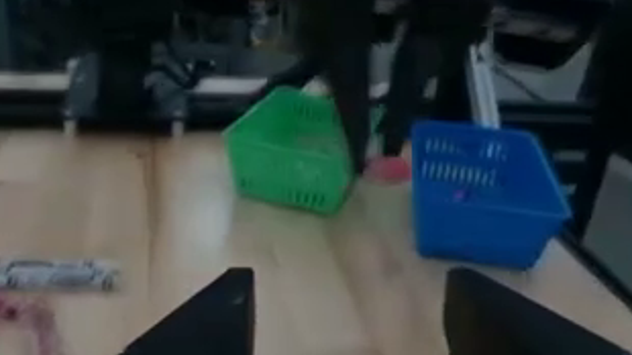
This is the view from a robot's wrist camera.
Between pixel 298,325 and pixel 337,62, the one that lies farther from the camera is pixel 298,325.
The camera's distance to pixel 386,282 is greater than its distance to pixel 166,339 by 395 mm.
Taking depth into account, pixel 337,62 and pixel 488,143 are 377 mm apart.
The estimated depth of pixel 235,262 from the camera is 478 mm.
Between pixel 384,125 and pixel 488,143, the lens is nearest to pixel 384,125.
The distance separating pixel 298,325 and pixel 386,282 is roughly 84 mm.
